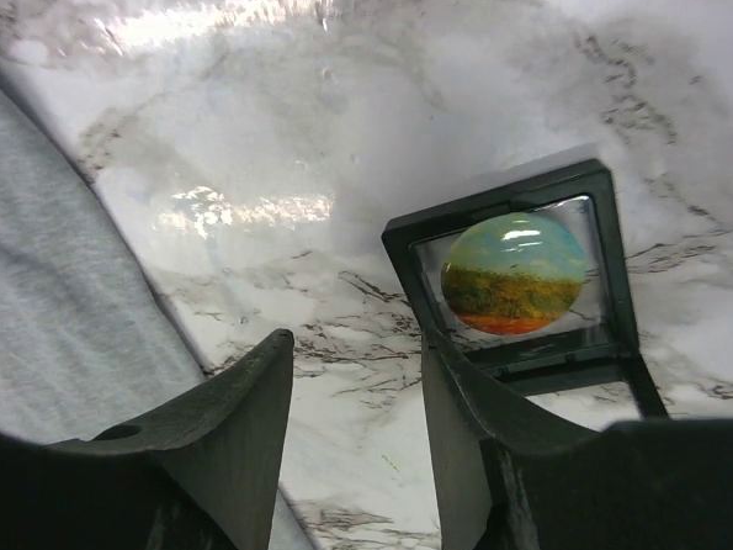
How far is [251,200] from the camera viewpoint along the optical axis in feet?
0.545

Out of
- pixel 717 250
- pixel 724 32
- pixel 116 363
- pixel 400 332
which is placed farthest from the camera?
pixel 116 363

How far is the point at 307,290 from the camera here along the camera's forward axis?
183mm

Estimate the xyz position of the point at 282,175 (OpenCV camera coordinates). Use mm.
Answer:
(-27, -33, 160)

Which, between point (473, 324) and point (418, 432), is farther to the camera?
point (418, 432)

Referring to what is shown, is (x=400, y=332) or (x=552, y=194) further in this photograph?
(x=400, y=332)

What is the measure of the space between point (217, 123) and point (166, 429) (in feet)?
0.353

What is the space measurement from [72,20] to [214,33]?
0.145 feet

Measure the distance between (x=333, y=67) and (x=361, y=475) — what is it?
188mm

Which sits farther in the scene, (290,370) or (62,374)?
(62,374)

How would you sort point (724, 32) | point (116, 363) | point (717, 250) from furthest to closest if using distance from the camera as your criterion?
point (116, 363)
point (717, 250)
point (724, 32)

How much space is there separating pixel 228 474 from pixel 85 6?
0.138m

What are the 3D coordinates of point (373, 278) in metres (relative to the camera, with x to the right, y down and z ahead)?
(0.003, 0.001, 0.176)

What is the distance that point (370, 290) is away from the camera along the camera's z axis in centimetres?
17.9

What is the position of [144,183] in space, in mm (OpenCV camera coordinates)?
(-77, -32, 169)

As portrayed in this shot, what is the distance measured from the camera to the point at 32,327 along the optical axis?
207 millimetres

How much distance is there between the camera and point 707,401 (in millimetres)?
181

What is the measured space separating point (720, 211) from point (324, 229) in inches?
4.89

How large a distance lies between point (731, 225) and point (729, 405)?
0.079 m

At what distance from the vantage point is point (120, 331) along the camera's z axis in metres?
0.203

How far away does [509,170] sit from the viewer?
0.481 ft

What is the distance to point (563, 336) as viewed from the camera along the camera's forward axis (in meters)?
0.174

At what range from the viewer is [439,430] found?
0.110 meters
